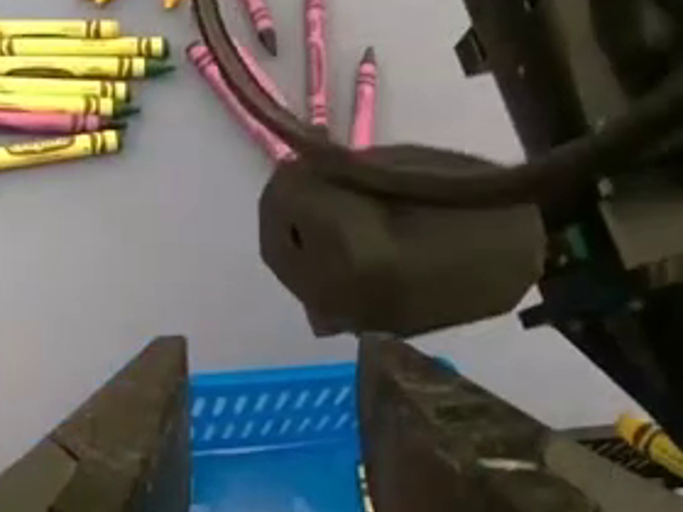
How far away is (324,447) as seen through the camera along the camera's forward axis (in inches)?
12.04

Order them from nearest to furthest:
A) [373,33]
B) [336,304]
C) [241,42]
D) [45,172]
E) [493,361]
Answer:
1. [336,304]
2. [45,172]
3. [493,361]
4. [241,42]
5. [373,33]

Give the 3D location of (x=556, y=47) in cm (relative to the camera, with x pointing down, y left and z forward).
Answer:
(-4.7, -4.8, 19.4)

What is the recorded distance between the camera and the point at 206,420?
0.874ft

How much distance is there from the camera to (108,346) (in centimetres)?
29.5

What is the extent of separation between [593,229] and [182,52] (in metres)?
0.231

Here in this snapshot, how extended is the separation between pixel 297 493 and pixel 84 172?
0.501 ft

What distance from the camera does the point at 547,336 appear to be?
0.356 metres

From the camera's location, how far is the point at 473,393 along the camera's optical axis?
3.55 inches

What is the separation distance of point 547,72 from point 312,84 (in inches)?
7.17

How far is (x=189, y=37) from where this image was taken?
1.186 feet

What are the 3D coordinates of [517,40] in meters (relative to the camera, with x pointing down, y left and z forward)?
(-0.052, -0.041, 0.202)

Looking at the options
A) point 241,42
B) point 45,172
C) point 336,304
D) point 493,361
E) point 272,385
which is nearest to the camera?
point 336,304

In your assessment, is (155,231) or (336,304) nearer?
(336,304)

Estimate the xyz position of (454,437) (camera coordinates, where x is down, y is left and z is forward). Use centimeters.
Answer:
(1.7, -1.0, 7.8)

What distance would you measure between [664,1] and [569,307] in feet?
0.231

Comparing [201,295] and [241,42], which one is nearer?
[201,295]

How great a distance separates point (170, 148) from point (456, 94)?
0.142 metres

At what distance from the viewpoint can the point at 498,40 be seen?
209mm

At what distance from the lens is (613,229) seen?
0.178 meters

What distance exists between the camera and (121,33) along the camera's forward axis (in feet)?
1.152

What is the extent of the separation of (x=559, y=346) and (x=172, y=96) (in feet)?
0.644

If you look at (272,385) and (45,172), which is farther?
(45,172)
